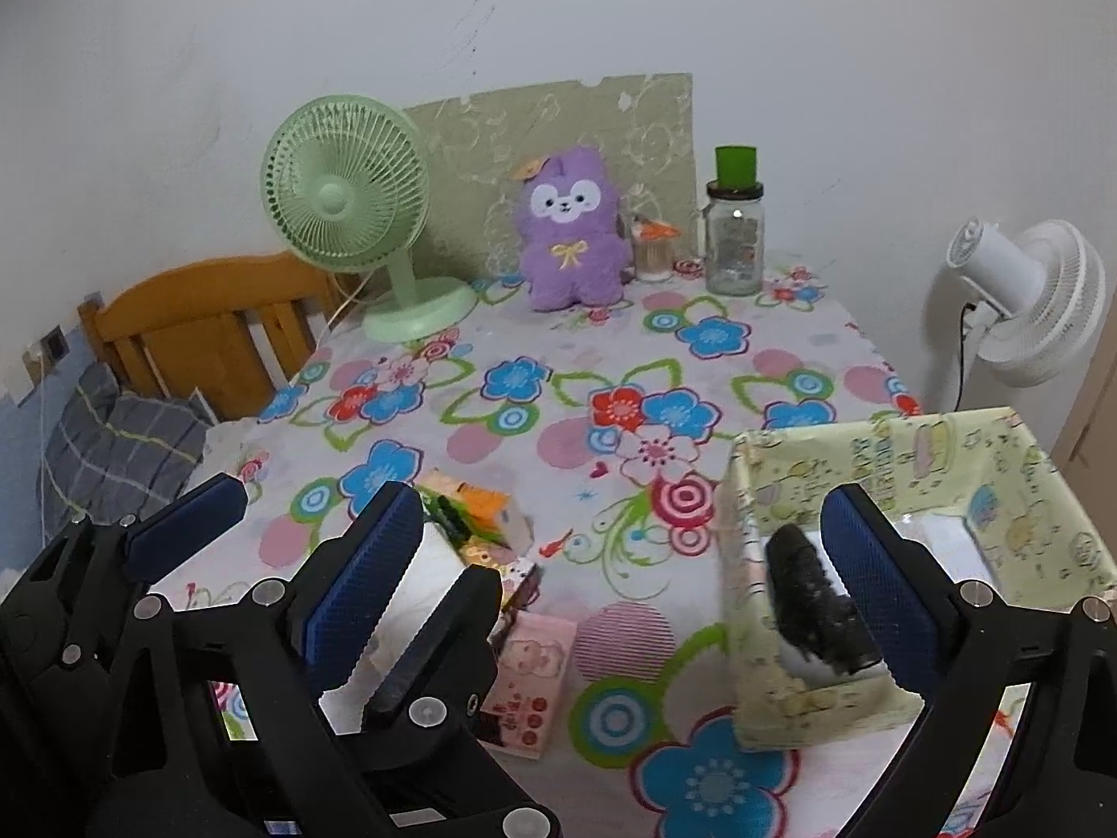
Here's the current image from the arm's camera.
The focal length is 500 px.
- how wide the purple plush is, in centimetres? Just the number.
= 12.8
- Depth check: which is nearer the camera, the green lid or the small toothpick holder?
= green lid
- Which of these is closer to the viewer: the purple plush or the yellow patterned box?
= yellow patterned box
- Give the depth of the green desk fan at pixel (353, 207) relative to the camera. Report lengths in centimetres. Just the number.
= 47.0
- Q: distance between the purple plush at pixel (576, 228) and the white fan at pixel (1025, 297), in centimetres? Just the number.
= 68.6
